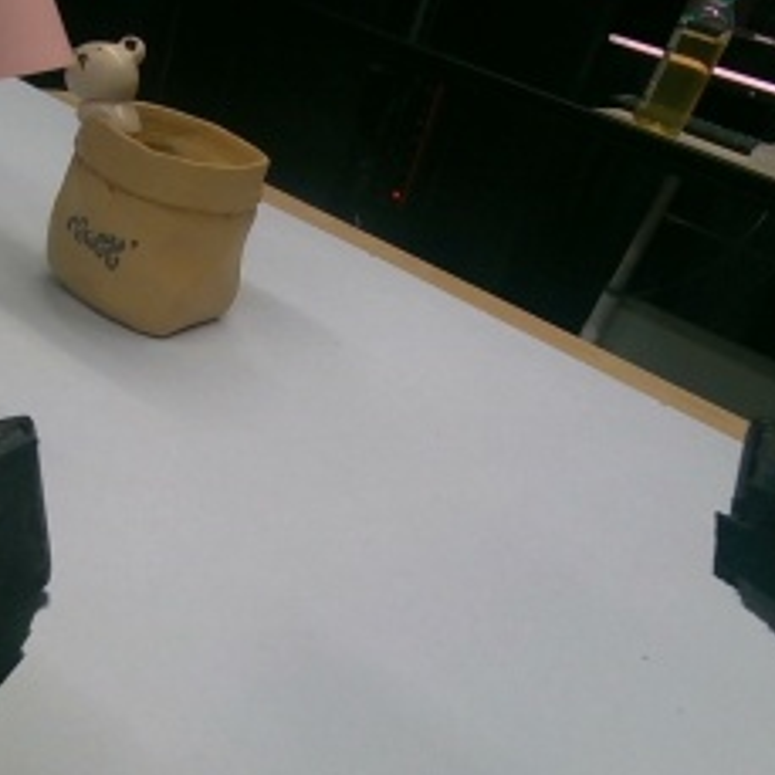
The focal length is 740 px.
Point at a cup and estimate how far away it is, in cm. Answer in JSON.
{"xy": [153, 218], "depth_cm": 28.3}
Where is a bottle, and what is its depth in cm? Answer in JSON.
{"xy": [695, 65], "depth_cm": 111.7}
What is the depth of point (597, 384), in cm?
40.6
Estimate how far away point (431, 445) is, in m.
0.30
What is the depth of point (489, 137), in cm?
164.3
